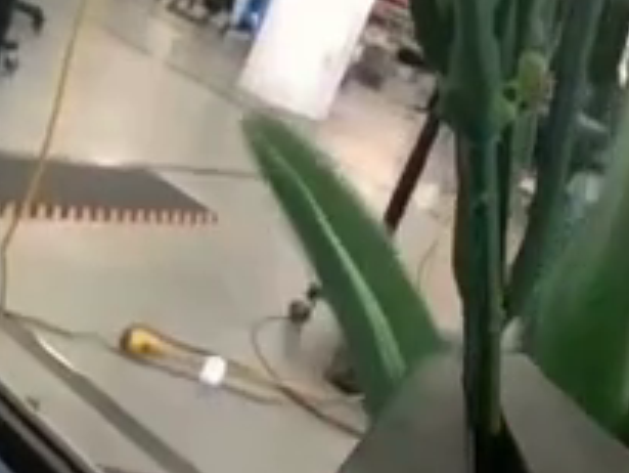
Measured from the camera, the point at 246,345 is 2819 millimetres away.
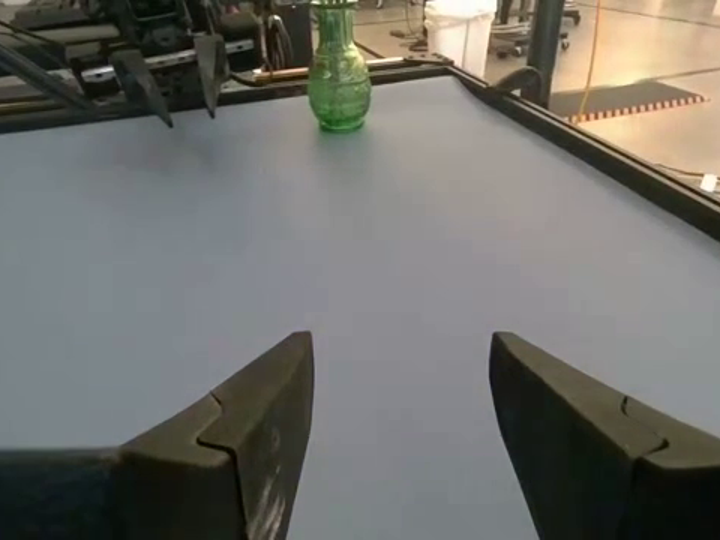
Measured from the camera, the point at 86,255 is 360 millimetres away.
